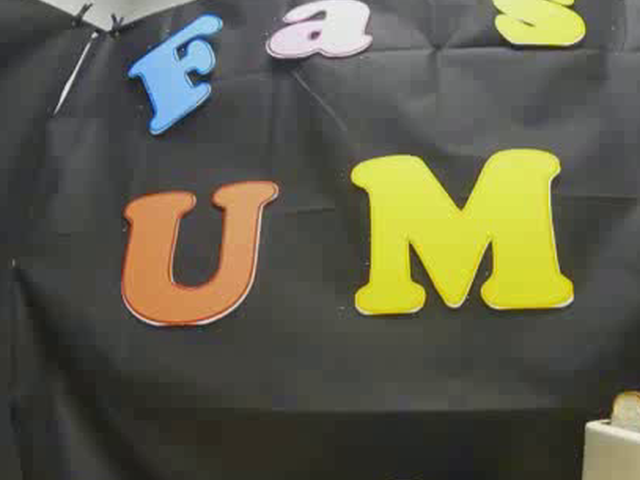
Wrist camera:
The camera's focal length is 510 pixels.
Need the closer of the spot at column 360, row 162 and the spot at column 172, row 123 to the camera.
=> The spot at column 360, row 162
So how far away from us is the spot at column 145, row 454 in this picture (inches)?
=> 27.7 inches
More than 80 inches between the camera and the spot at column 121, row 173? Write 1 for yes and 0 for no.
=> 0
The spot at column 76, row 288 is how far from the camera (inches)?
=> 32.3 inches
